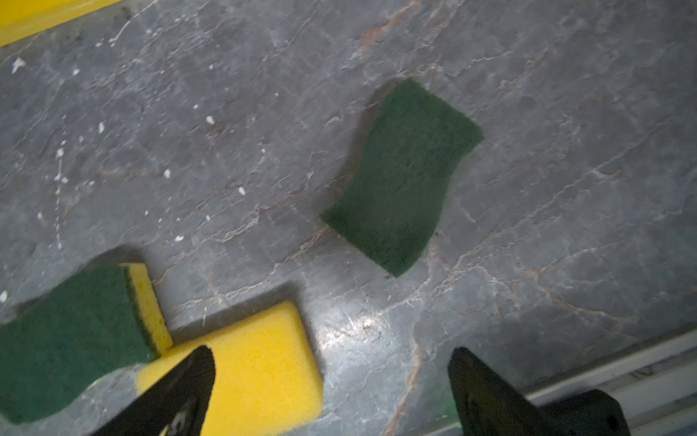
As viewed by the camera, the gripper fingers sit, relative to the yellow sponge at (267,388), on the right.
In the image, the sideways direction toward the dark-green scourer at (386,212) for the gripper is right.
best vertical move in the frame to get away from the yellow sponge at (267,388): up
The dark-green scourer at (386,212) is the target; the vertical direction the yellow sponge at (267,388) needs to travel in the image is up.
